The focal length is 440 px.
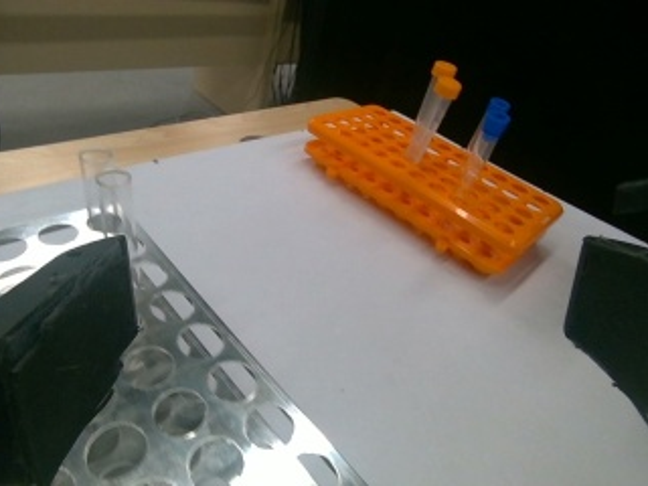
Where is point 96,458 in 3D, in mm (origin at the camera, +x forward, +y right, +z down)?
(137, -74, 70)

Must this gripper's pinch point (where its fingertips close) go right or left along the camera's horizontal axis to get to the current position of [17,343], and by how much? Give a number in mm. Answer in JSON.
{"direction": "left", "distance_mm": 46}

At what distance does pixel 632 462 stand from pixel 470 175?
0.22m

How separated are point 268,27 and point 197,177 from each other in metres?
1.57

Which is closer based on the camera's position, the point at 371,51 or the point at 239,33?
the point at 371,51

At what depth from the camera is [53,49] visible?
130.7 centimetres

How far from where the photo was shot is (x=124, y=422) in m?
0.15

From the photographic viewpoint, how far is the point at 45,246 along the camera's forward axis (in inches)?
7.99

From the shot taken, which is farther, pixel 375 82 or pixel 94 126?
pixel 94 126

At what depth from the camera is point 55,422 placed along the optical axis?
0.207ft

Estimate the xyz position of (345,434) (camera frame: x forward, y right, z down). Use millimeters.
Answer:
(246, 12, 107)

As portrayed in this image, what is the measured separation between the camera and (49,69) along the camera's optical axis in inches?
52.45

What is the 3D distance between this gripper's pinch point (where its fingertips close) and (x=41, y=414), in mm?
72

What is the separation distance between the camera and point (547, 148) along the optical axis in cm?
107.1

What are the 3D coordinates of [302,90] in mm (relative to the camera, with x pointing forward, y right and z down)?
(1523, -75, -531)

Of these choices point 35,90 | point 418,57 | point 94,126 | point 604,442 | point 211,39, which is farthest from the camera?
point 35,90

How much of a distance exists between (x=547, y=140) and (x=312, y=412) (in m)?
1.03

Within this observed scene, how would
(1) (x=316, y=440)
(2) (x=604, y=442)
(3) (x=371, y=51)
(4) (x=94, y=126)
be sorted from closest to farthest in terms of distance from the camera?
(1) (x=316, y=440) < (2) (x=604, y=442) < (3) (x=371, y=51) < (4) (x=94, y=126)

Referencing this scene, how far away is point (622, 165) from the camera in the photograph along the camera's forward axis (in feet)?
3.15

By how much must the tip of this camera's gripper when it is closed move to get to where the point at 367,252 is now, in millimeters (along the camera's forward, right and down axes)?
(272, 33, 6)

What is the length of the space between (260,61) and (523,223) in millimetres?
1681

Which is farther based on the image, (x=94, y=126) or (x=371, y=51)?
(x=94, y=126)

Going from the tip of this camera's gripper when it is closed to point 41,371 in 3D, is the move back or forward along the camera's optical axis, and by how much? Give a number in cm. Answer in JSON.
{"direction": "back", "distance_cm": 5.2}

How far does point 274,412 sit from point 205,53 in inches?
68.38

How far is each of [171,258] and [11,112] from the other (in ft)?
6.21

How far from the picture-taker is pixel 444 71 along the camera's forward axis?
1.364ft

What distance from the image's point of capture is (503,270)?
0.38 m
